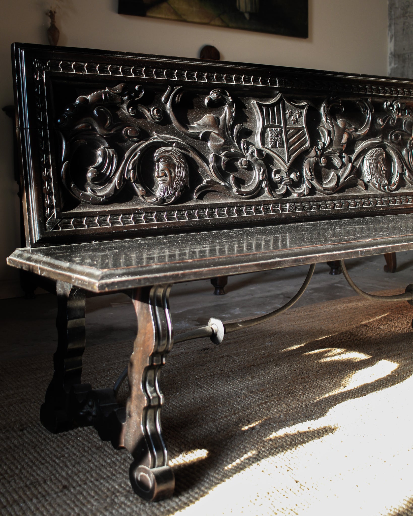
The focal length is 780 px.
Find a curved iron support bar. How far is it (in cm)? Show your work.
Location: (226, 327)
Opposite edges: (113, 387), (313, 271)
Size in pixels = sqrt((313 - 113)**2 + (387 - 271)**2) = 231 px
Physical size ~ 53.9 cm
Distance = focal length * physical size / size in pixels = 780 * 53.9 / 231 = 182.0 cm
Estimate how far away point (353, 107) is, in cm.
225.6
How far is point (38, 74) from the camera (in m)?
1.765
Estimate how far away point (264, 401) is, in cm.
198.3
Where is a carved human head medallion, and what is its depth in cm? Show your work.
Location: (170, 173)
Opposite edges: (168, 147), (172, 197)
Size in pixels = sqrt((172 - 168)**2 + (197 - 147)**2) = 50 px
Physical size ~ 12.4 cm
Distance = focal length * physical size / size in pixels = 780 * 12.4 / 50 = 193.4 cm
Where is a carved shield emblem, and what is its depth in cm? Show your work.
Location: (281, 129)
Opposite edges: (274, 98), (287, 168)
Size in pixels = sqrt((287 - 274)**2 + (168 - 98)**2) = 71 px
Physical size ~ 19.5 cm
Distance = focal length * physical size / size in pixels = 780 * 19.5 / 71 = 214.2 cm
